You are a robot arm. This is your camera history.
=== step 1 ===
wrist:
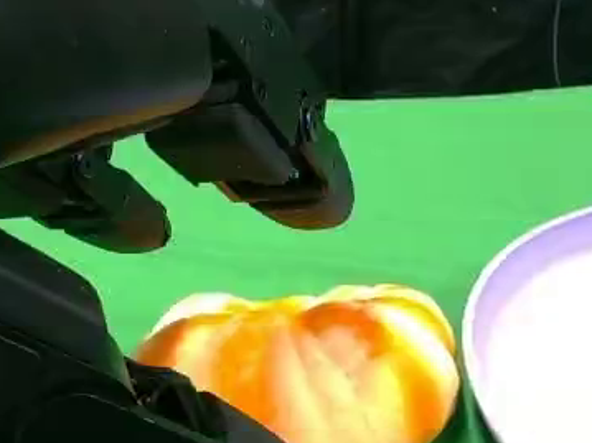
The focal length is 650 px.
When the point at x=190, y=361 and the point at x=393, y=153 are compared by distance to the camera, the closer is the point at x=190, y=361.
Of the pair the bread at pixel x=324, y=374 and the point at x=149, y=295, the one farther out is the point at x=149, y=295.
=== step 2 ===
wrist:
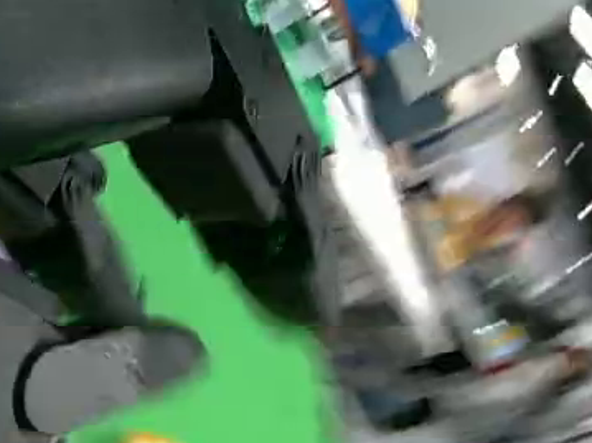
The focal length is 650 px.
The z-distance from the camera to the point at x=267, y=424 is 62.2 cm.
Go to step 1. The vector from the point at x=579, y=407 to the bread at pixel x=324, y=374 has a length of 9.4 cm.
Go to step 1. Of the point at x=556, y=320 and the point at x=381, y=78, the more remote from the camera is the point at x=381, y=78.
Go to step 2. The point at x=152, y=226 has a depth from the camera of 57.0 cm.
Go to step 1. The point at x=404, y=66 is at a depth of 82.9 cm.
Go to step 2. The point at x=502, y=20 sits 134.9 cm from the camera.
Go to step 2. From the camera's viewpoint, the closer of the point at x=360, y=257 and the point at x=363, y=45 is the point at x=363, y=45.
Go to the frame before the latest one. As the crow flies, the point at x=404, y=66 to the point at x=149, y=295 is 62.2 cm.
